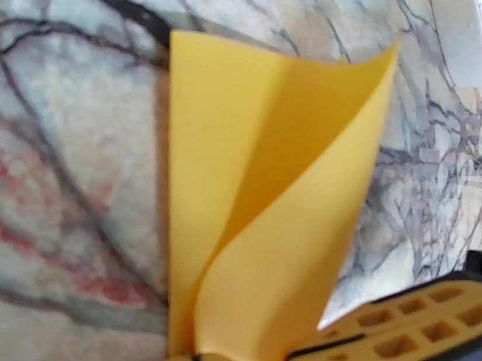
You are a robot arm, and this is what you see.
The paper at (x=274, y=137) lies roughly 2.5 inches from the fingertips.
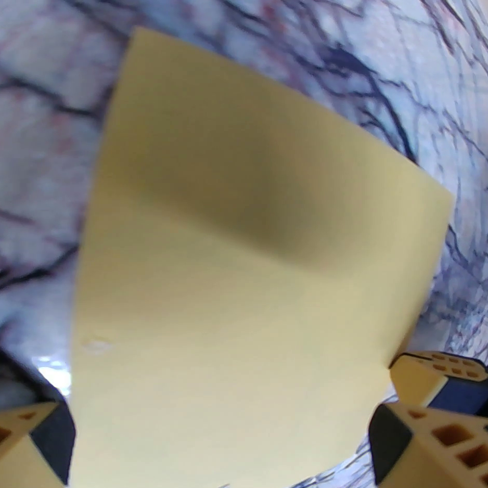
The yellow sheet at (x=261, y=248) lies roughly 2.1 inches from the fingertips.
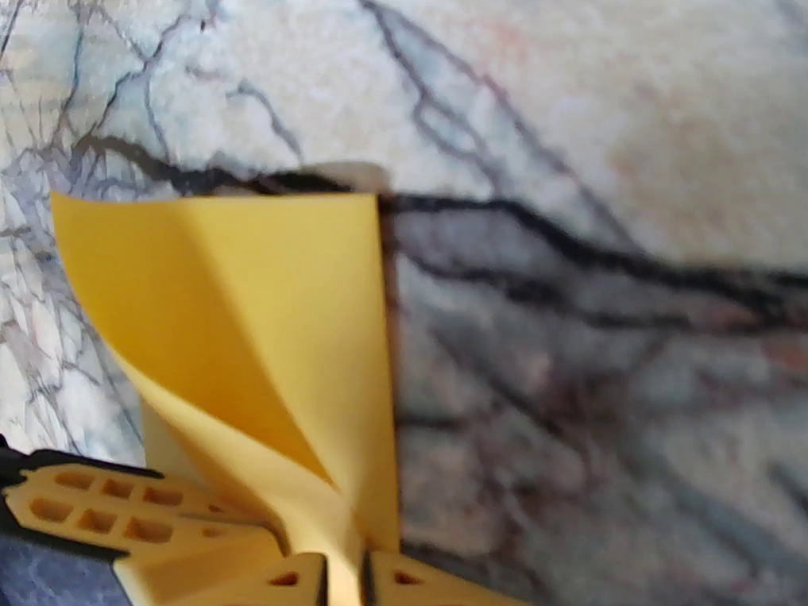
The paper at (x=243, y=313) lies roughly 1.8 inches from the fingertips.
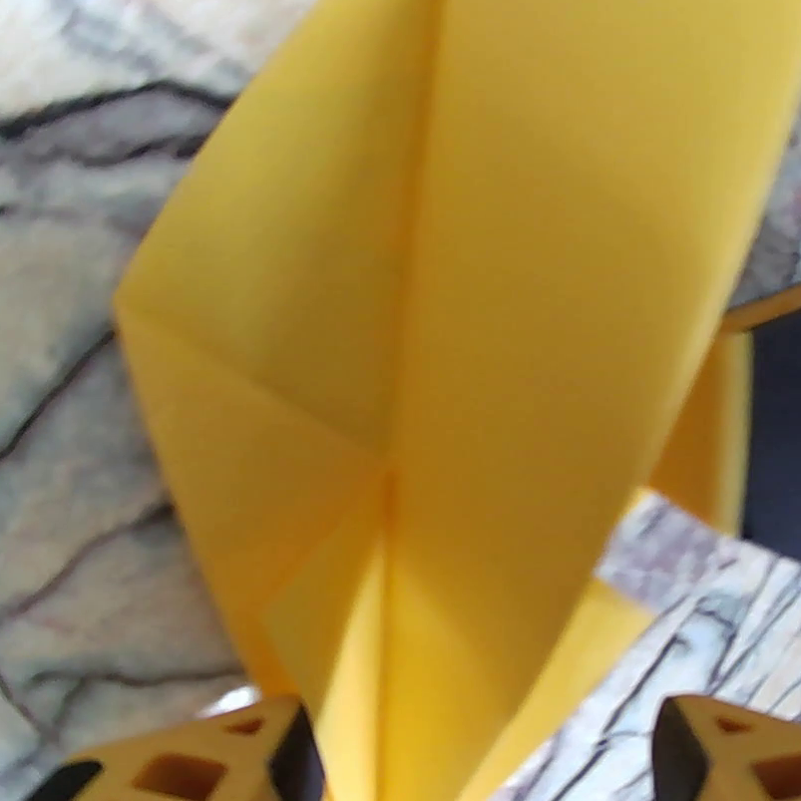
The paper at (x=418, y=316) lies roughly 2.4 inches from the fingertips.
